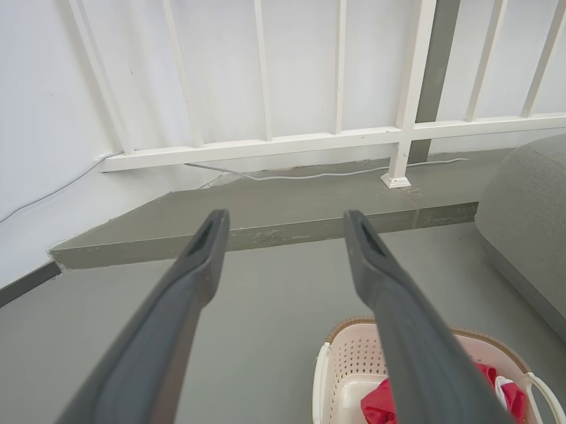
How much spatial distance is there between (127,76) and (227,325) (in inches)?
26.59

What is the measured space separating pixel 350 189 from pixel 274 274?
37.0cm

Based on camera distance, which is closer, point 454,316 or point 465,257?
point 454,316

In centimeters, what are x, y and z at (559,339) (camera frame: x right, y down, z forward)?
(53.6, 24.8, 55.2)

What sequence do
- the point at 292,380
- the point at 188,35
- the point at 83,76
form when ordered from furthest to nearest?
1. the point at 188,35
2. the point at 83,76
3. the point at 292,380

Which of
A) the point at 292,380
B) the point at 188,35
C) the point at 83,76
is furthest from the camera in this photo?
the point at 188,35

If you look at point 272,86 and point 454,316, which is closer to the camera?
point 454,316

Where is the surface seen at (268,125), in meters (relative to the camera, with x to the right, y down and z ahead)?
(-0.038, -0.234, 0.767)

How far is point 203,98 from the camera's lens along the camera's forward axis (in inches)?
36.05

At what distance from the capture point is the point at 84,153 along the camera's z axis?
0.715 m

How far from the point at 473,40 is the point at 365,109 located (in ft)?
1.229

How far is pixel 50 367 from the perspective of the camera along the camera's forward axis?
0.565 meters

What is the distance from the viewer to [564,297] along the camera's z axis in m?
0.479

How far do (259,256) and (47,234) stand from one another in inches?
21.79

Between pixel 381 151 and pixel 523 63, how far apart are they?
1.579 ft

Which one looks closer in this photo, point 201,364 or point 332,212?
point 201,364

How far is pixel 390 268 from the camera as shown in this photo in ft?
0.266

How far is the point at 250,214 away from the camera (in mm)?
833

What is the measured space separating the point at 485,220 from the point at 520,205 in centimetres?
10.4

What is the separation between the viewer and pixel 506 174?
0.584m

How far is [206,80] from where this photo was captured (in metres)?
0.887

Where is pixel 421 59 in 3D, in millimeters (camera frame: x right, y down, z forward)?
(346, -382, 711)

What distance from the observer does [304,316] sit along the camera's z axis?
637 mm
